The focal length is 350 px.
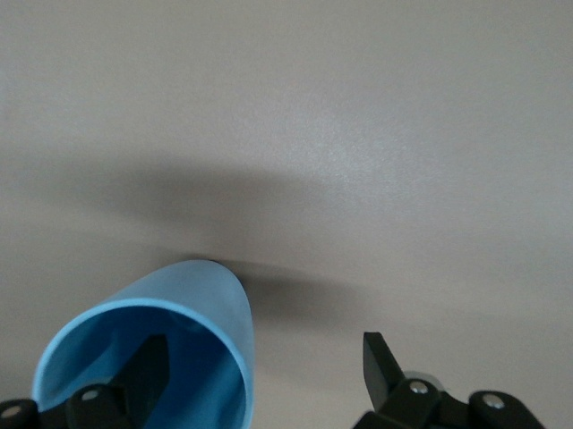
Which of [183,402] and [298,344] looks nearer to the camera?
[183,402]

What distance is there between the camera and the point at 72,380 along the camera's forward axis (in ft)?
0.448

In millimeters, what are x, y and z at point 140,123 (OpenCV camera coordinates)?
(-88, -55, 205)

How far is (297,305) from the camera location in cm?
22.2

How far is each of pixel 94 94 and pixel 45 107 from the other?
30 millimetres

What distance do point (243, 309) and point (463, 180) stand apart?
153 mm

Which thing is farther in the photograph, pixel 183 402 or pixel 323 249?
pixel 323 249

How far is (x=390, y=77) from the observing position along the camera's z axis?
0.205 meters

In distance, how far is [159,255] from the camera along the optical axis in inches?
8.49

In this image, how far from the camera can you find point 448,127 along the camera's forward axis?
0.209 meters

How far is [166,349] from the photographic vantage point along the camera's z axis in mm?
149

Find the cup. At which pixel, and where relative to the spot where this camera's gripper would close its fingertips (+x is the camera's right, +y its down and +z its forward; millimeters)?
[210, 299], offset (-22, -25, -19)

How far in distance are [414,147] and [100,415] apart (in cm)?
19.8

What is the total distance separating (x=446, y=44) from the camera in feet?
0.666

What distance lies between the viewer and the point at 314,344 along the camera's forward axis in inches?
8.86

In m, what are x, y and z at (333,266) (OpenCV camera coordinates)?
(0.028, 0.032, 0.219)

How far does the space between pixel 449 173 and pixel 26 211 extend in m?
0.261
